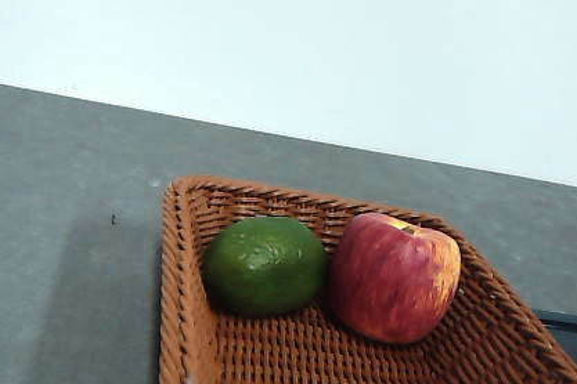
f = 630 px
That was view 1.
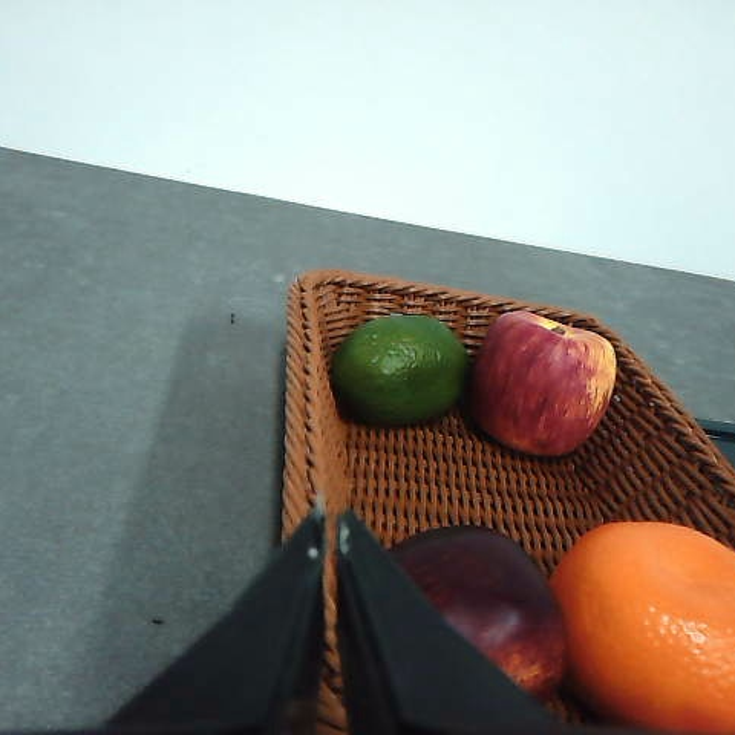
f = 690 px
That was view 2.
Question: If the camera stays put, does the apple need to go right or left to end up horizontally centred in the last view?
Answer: left

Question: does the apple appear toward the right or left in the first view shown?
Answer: right

